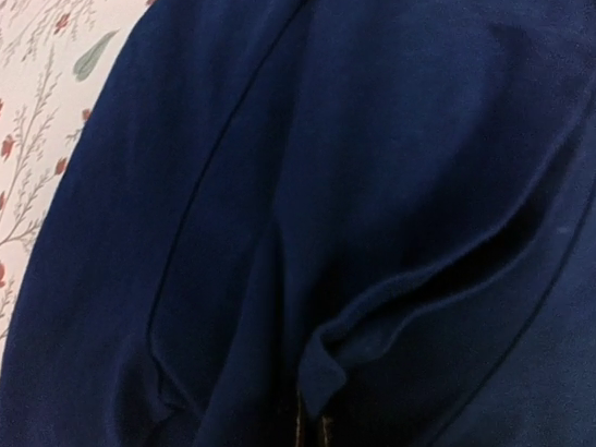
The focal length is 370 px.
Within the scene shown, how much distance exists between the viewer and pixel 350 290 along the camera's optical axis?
9.9cm

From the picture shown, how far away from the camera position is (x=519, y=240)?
0.086 metres

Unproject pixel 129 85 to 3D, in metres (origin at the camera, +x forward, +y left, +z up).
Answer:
(0.129, 0.067, 0.053)

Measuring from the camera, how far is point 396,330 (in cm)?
9.5

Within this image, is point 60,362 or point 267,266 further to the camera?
point 60,362

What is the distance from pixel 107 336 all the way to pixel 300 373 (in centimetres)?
7.6

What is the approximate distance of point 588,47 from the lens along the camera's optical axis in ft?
0.272

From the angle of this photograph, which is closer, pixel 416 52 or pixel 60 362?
pixel 416 52

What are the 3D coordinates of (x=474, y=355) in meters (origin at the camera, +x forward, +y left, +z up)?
(0.087, -0.047, -0.036)

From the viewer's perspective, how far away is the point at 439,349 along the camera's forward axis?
9.1 centimetres

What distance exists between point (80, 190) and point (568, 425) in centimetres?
18.8

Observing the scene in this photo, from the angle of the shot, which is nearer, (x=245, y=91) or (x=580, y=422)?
(x=580, y=422)

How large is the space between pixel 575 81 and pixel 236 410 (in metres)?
0.142

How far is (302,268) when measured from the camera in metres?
0.103

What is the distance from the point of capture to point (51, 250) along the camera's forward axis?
0.445 feet

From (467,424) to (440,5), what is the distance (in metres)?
0.125

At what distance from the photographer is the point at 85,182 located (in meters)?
0.133

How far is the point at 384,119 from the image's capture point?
0.099 meters

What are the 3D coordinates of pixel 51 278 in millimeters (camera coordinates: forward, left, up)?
(134, 105, -24)

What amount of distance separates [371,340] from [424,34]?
91 millimetres

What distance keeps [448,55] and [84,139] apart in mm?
140
